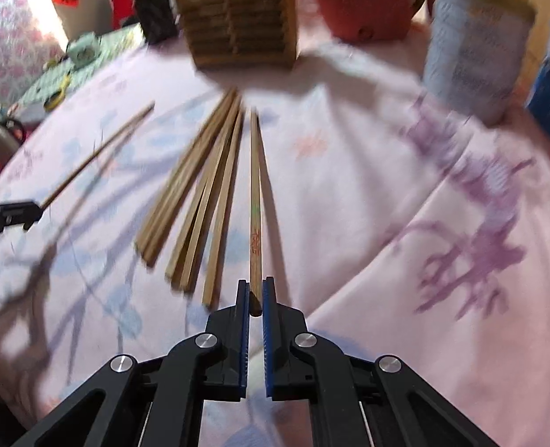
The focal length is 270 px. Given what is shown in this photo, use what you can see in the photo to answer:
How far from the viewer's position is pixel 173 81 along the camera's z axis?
33.1 centimetres

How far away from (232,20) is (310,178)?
0.24 meters

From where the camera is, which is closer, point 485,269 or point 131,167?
point 485,269

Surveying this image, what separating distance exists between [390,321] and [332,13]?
41.5 cm

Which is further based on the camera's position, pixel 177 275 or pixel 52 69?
pixel 52 69

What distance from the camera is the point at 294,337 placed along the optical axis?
7.6 centimetres

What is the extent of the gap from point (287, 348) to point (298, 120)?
0.22 metres

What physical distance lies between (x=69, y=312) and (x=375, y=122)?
0.32 meters

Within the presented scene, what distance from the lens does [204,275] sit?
0.556 feet

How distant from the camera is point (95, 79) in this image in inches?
15.38

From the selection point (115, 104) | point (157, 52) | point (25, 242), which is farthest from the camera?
point (157, 52)

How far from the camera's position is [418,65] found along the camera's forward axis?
0.31 m

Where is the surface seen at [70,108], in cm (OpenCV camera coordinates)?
(-34.8, -19.9, 33.8)

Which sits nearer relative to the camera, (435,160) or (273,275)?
(273,275)

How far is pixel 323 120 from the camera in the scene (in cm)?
24.3

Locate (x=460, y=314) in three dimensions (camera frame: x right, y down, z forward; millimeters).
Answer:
(120, 58, 138)

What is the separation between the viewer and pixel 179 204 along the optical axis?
0.20 m

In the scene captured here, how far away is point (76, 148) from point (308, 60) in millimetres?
333

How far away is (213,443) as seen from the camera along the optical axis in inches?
4.30

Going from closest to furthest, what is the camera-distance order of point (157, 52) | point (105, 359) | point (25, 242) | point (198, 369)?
point (198, 369), point (105, 359), point (25, 242), point (157, 52)

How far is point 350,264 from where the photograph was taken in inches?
6.56

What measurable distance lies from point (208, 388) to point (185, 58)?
1.541 ft

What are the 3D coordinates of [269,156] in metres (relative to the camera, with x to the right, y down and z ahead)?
(-0.005, -0.056, 0.224)
